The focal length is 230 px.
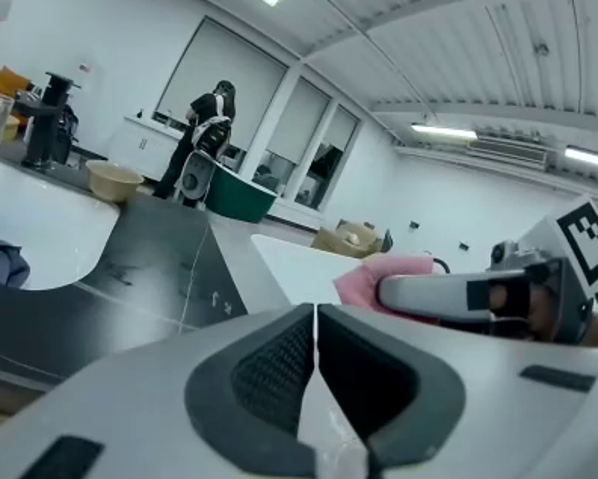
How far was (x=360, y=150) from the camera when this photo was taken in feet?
14.637

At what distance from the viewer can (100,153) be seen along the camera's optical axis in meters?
2.508

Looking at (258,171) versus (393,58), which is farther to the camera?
(258,171)

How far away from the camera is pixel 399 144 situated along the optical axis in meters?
4.861

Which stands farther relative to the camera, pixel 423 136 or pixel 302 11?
pixel 423 136

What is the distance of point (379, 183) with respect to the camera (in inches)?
200.69

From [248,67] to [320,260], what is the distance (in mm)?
3413

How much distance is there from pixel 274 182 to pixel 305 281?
3.457 m

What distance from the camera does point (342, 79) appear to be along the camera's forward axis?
3401mm

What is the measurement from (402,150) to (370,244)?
301.2cm

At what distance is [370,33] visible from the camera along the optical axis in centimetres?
183.0

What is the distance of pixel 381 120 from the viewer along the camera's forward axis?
4188 millimetres

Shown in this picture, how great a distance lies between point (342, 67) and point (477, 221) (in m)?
3.683

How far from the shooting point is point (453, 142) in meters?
3.650

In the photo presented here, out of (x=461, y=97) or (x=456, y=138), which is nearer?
(x=461, y=97)

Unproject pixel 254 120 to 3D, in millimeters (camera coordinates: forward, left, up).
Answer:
(3440, 768, 1971)

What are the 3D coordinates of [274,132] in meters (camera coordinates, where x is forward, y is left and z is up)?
(3.676, 0.451, 1.857)

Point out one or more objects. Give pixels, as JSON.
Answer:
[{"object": "small bowl", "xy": [115, 176]}]
